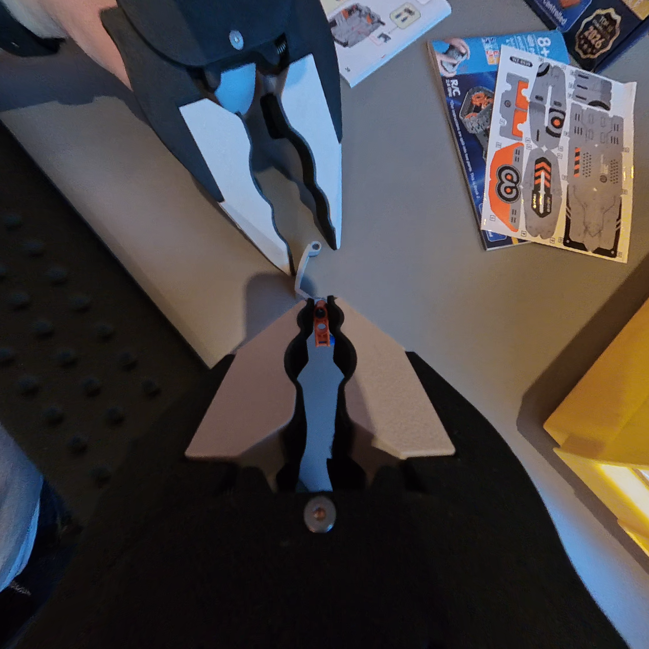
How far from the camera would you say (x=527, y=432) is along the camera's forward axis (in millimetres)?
201

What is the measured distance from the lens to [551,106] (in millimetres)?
233

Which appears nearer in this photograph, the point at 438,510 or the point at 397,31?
the point at 438,510

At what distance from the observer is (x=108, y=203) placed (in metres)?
0.19

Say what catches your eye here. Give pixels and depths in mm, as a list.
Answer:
- dark box (597,35): 226 mm
- sticker sheet (561,168): 228 mm
- blue booklet (463,116): 224 mm
- open white instruction page (379,35): 226 mm

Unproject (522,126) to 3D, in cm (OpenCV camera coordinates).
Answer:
(16.6, -16.6, 22.8)

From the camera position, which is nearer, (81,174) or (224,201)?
(224,201)

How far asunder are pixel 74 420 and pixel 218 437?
0.469 feet

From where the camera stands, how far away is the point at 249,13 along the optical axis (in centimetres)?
11.4

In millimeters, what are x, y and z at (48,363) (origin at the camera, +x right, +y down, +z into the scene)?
(-155, 22, 154)

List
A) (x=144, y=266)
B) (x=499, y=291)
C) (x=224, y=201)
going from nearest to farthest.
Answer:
(x=224, y=201)
(x=144, y=266)
(x=499, y=291)

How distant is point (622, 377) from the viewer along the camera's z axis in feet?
0.59

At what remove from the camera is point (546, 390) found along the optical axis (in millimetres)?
207

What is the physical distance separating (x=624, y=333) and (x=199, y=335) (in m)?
0.32

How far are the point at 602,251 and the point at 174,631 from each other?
1.077 ft

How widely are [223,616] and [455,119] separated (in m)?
0.30

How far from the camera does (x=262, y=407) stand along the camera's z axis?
76 millimetres

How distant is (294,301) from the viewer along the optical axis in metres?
0.20
